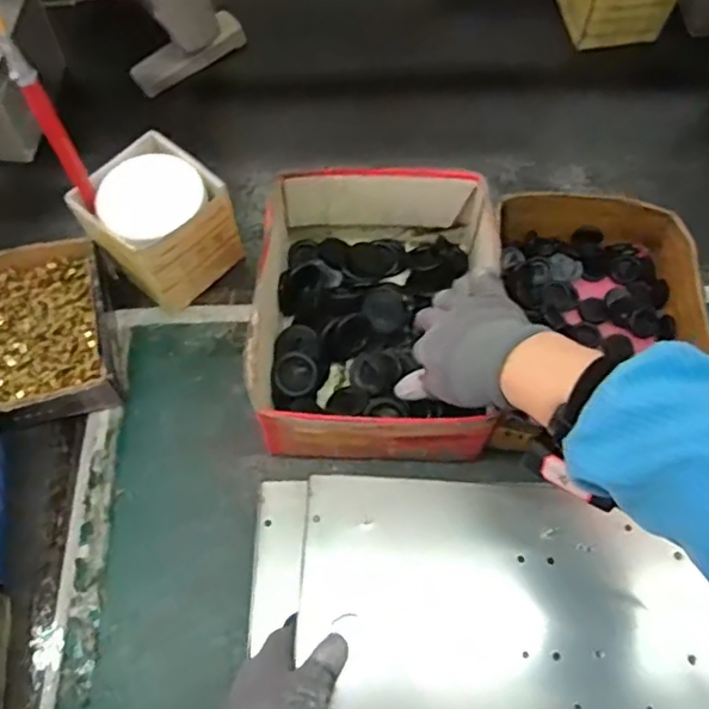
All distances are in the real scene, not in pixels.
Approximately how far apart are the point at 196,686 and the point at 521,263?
481 mm

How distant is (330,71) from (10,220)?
0.408 metres

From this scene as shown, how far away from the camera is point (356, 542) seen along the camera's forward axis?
0.563m

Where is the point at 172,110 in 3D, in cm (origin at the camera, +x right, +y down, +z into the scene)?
(-21.3, -28.4, 78.2)

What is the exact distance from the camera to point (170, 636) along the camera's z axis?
1.793 feet

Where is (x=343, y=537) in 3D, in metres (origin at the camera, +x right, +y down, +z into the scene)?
(-0.010, 0.157, 0.560)

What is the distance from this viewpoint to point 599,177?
78.2cm

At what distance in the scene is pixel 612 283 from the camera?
2.205ft

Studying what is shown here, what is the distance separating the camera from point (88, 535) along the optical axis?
0.581 meters

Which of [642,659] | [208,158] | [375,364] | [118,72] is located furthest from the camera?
[118,72]

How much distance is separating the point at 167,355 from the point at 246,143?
0.888 ft

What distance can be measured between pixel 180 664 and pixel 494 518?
0.955ft

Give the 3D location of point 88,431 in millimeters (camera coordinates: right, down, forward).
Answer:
(-254, 74, 628)

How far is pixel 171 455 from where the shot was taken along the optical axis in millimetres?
616

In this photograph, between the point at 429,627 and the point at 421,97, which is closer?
the point at 429,627

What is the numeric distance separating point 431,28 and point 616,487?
669 millimetres

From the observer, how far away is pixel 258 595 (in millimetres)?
544

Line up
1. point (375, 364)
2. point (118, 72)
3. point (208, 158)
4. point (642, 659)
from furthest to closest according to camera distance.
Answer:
point (118, 72) → point (208, 158) → point (375, 364) → point (642, 659)

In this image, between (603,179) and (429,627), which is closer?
(429,627)

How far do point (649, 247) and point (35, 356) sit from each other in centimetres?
62.5

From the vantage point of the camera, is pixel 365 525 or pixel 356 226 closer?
pixel 365 525

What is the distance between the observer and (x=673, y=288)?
644 millimetres

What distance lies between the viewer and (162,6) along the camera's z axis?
742mm
